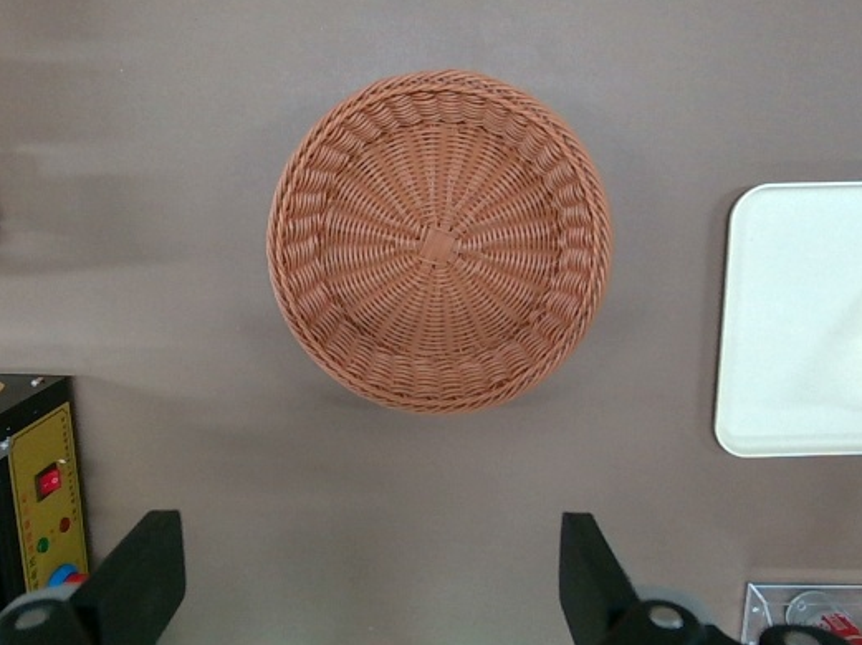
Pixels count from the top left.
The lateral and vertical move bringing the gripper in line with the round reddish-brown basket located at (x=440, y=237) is 29 mm to the right and 53 mm up.
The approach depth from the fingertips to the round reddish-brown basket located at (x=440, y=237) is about 437 mm.
